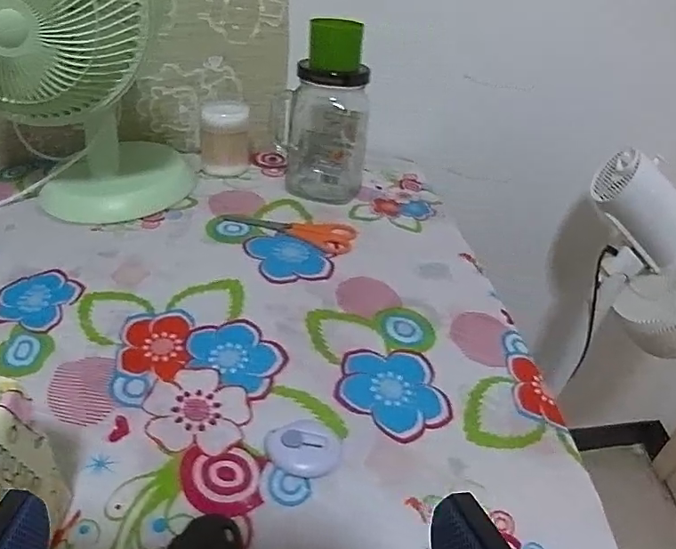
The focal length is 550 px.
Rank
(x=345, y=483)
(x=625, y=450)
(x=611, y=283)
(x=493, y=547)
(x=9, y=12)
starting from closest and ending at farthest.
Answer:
1. (x=493, y=547)
2. (x=345, y=483)
3. (x=9, y=12)
4. (x=611, y=283)
5. (x=625, y=450)

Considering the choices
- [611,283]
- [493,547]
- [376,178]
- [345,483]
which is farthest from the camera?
[611,283]

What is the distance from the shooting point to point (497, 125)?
722 millimetres

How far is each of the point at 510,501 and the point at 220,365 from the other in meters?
0.213

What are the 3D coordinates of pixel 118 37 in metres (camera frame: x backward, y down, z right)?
(-0.382, -0.194, -0.163)

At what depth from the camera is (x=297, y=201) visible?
1.896ft

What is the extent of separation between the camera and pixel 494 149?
0.742m

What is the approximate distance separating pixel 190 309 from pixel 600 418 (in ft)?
3.805

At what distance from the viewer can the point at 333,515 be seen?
11.15 inches

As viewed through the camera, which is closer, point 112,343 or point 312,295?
point 112,343

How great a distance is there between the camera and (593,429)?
123.7 centimetres

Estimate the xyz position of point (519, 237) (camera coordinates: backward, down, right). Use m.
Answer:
(-0.837, -0.064, 0.289)

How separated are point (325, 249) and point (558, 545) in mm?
321

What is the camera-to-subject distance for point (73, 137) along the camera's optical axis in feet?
2.035

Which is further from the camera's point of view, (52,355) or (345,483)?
(52,355)

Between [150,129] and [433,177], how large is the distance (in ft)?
1.256

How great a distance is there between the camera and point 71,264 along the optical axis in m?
0.445

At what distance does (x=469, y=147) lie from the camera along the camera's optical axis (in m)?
0.735

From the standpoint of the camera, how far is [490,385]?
1.269ft

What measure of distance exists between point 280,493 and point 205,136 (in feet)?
1.397

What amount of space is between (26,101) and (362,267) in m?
0.330

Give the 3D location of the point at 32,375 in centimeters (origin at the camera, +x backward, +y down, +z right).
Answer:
(-33.2, 6.7, -21.1)
